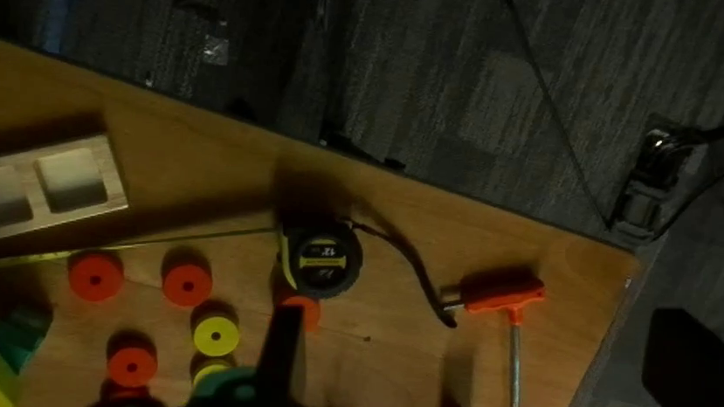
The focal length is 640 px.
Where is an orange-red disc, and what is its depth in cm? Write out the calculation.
Position in the image: (97, 268)
Opposite edges: (69, 277), (123, 277)
Apparent span = 123 - 69 = 54 px
Physical span ~ 3.7 cm
Distance = focal length * physical span / apparent span = 640 * 3.7 / 54 = 43.9 cm
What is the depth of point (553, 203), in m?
1.606
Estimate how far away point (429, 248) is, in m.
0.535
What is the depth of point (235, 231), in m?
0.491
